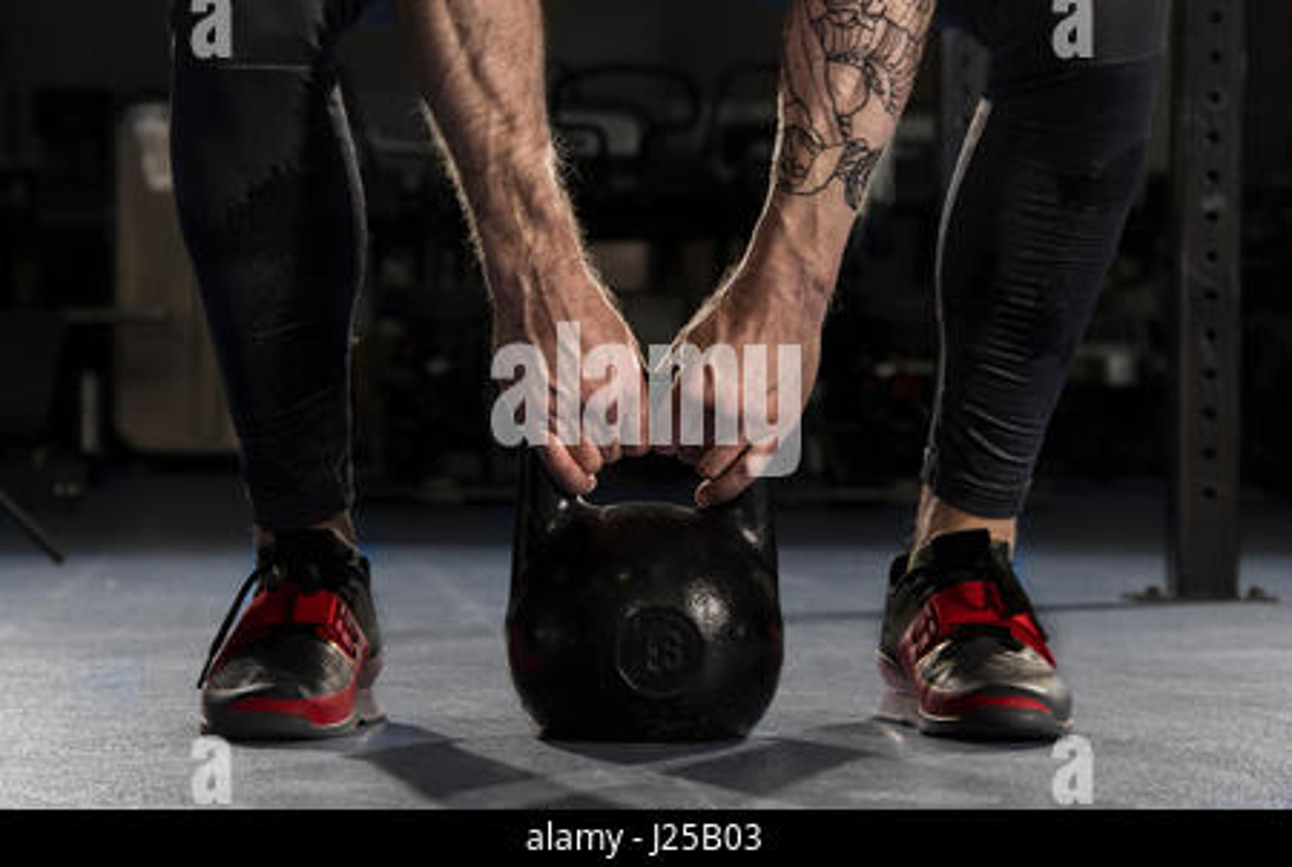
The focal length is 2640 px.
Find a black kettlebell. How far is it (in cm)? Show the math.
Position in the image: (641, 615)
Edge pixels: (512, 578), (782, 655)
Size in the image = √((782 − 512)² + (655 − 578)²) = 281 px
Real size ≈ 19.8 cm
Depth = focal length × real size / size in the image = 2640 × 19.8 / 281 = 186.0 cm
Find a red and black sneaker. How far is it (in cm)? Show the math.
Position in the image: (297, 647)
Edge pixels: (256, 739), (343, 541)
Size in the image = √((343 − 256)² + (739 − 541)²) = 216 px
Real size ≈ 15.9 cm
Depth = focal length × real size / size in the image = 2640 × 15.9 / 216 = 194.3 cm
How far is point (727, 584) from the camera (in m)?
1.863
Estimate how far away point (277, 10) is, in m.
1.957
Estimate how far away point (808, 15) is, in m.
1.949
